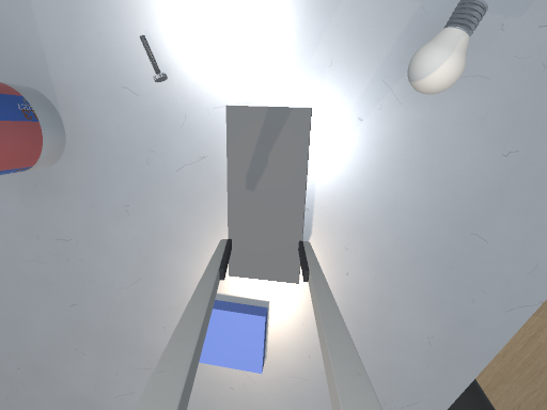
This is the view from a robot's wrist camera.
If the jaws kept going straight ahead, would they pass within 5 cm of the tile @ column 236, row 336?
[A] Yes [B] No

[B]

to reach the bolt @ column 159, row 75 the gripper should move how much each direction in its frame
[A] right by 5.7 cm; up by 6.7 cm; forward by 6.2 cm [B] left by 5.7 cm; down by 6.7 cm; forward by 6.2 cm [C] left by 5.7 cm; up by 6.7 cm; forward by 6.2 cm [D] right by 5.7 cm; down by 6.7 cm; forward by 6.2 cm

[C]

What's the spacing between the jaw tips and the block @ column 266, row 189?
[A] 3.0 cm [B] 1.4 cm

[A]

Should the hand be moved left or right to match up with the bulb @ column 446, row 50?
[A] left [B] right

[B]

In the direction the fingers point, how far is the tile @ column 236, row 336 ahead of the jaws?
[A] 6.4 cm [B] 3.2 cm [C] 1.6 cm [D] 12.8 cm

[B]

